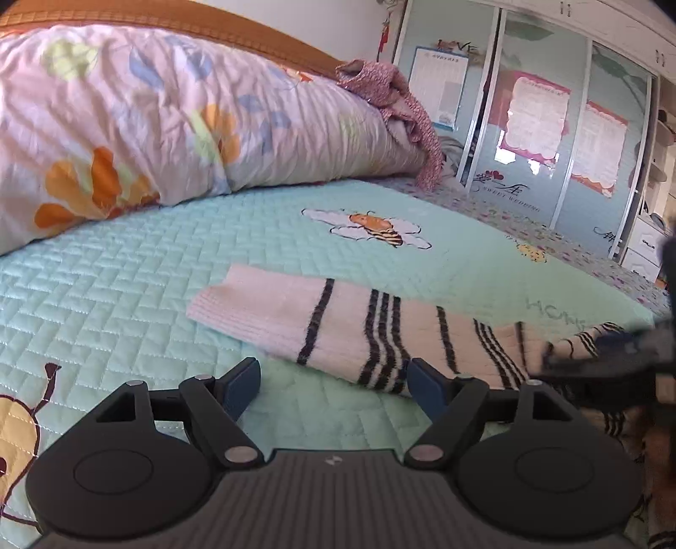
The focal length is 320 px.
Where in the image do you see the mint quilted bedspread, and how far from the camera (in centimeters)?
[126,270], 21.1 centimeters

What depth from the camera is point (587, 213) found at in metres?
1.63

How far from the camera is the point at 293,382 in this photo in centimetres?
15.9

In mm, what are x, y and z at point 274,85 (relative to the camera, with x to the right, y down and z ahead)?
(-104, -352, 462)

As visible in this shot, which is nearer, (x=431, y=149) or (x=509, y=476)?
(x=509, y=476)

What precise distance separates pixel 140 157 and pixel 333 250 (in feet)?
0.81

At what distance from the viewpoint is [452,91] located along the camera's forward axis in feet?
6.06

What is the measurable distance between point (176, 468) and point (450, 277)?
0.33 meters

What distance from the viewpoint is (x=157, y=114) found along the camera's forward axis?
0.29 m

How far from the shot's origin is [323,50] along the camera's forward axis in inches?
49.55

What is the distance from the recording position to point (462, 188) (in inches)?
56.31

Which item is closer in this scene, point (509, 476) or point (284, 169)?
point (509, 476)

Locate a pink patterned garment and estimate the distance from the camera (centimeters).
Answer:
[389,88], 76.9 centimeters

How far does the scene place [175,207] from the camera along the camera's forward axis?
0.35m

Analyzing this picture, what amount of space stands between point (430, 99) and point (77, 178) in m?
2.35

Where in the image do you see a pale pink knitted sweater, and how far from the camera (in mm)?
[338, 312], 220 mm

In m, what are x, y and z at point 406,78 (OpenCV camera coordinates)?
(0.555, -1.585, 1.970)

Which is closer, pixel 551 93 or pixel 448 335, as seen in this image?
pixel 448 335

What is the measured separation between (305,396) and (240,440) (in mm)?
90

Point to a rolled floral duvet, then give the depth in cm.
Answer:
(148,118), 27.7 cm

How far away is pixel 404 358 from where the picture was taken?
182mm
